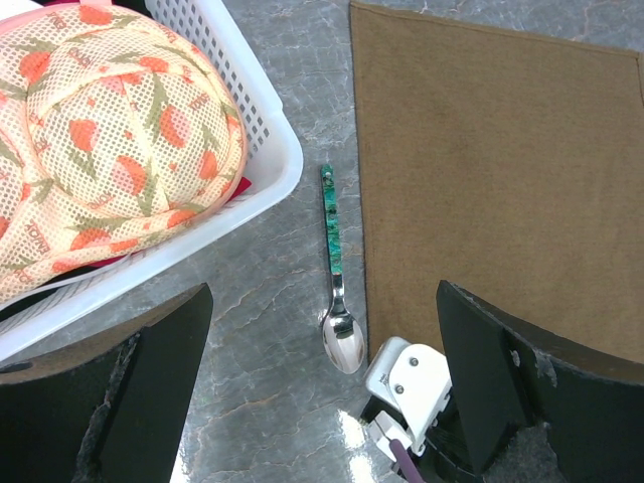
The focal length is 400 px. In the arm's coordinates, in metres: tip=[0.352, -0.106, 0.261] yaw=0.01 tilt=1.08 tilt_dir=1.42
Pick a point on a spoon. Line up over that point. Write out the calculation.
Spoon: pixel (343, 339)
Spot straight below the gripper: (256, 306)
Offset right in the image: about 0.080 m
Offset up in the image: about -0.032 m
Image right, in the arm's axes = (cos(yaw), sin(yaw)) = (cos(0.01), sin(0.01)) = (1.000, 0.010)
Image up, in the arm's axes = (-sin(yaw), cos(yaw)) = (-0.010, 1.000)
Move = offset right * image right + offset up * image up = 0.080 * (1.000, 0.010) + (-0.032) * (-0.010, 1.000) = (0.080, -0.031) m
New position = tip + move = (0.352, -0.106) + (0.080, -0.031) = (0.432, -0.137) m
Length of the move = sqrt(0.080^2 + (-0.031)^2) = 0.086 m
Lined up before moving (within 0.02 m)? 0.086 >= 0.02, so no
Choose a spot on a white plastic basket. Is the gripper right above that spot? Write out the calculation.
White plastic basket: pixel (274, 168)
Spot straight below the gripper: (256, 306)
Offset right in the image: about 0.003 m
Offset up in the image: about 0.108 m
Image right, in the arm's axes = (cos(yaw), sin(yaw)) = (cos(0.01), sin(0.01)) = (1.000, 0.010)
Image up, in the arm's axes = (-sin(yaw), cos(yaw)) = (-0.010, 1.000)
Move = offset right * image right + offset up * image up = 0.003 * (1.000, 0.010) + 0.108 * (-0.010, 1.000) = (0.002, 0.108) m
New position = tip + move = (0.352, -0.106) + (0.002, 0.108) = (0.354, 0.002) m
Length of the move = sqrt(0.002^2 + 0.108^2) = 0.108 m
Lined up (within 0.02 m)? 0.108 >= 0.02, so no
